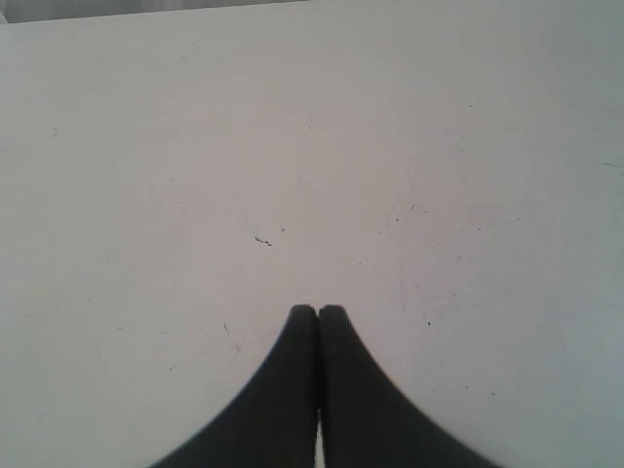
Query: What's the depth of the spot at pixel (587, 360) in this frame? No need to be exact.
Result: 10 inches
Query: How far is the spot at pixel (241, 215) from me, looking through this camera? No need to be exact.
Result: 13 inches
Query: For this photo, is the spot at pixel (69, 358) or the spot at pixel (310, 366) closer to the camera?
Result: the spot at pixel (310, 366)
